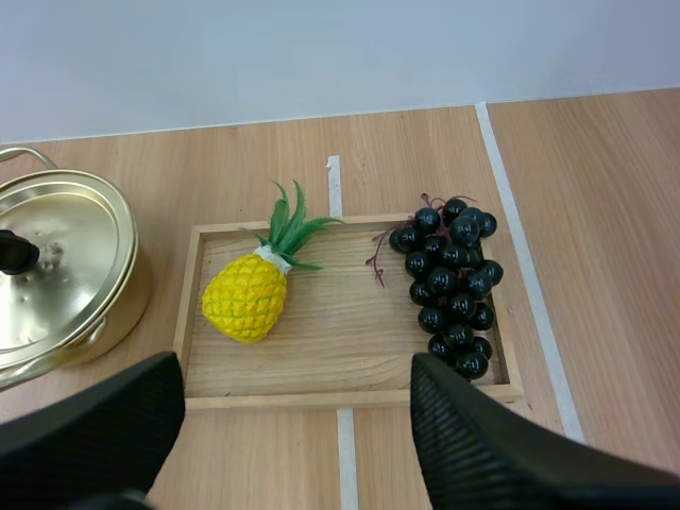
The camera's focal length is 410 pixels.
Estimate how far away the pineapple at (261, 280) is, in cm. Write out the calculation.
Real size ≈ 11.0 cm
Edge pixels: (226, 335), (305, 214)
Size in pixels = sqrt((305 - 226)^2 + (335 - 214)^2) = 145 px
Depth = focal length * real size / size in pixels = 410 * 11.0 / 145 = 31.1 cm
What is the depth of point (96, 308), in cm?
28.8
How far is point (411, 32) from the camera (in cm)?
37.4
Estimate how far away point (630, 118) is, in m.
0.425
